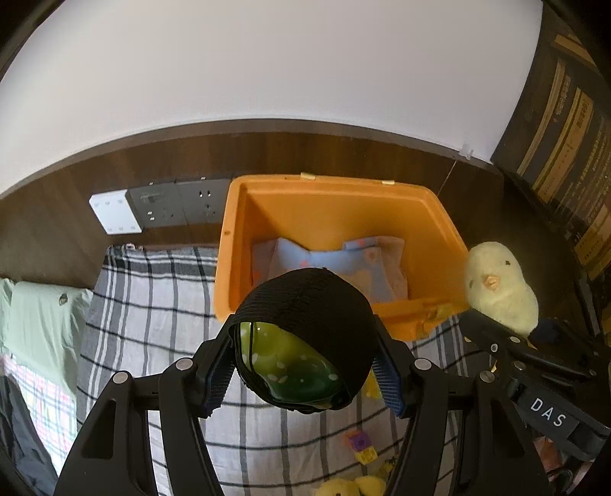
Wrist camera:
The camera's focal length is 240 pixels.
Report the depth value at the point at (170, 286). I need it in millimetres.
323
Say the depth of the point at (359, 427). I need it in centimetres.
23.1
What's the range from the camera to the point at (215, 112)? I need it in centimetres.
23.6
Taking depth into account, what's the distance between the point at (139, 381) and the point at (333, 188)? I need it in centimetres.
27.7
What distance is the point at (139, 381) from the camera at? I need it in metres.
0.063
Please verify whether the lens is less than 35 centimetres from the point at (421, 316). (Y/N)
Y
